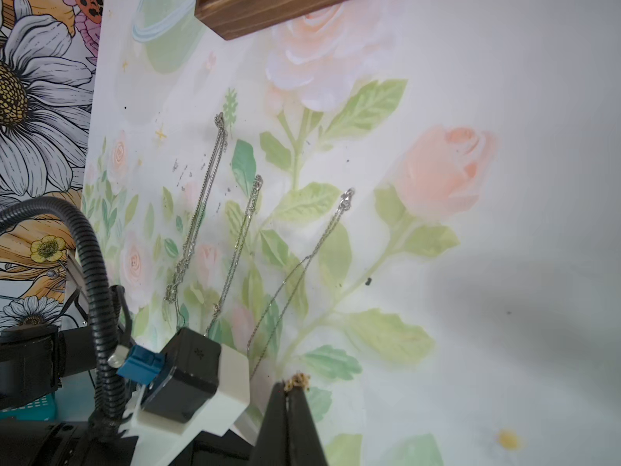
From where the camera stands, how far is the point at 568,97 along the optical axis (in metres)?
0.130

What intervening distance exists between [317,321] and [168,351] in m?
0.102

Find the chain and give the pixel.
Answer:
(298, 379)

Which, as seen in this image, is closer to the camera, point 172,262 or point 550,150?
point 550,150

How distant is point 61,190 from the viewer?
521 mm

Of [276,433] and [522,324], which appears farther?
[522,324]

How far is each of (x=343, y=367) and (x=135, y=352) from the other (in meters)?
0.128

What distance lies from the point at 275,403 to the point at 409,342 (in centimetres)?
10.8

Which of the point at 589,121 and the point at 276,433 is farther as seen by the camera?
the point at 589,121

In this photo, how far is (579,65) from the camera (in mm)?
129

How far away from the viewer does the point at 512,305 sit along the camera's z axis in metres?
0.135

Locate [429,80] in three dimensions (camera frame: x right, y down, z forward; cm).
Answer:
(6.8, -8.1, 16.1)

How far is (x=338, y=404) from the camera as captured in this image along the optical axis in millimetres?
181

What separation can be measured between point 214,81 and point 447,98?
0.746 ft

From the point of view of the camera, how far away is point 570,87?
130mm

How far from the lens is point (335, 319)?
185 millimetres

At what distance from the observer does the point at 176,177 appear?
0.308m

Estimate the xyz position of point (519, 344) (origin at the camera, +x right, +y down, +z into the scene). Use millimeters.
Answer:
(99, 50, 133)
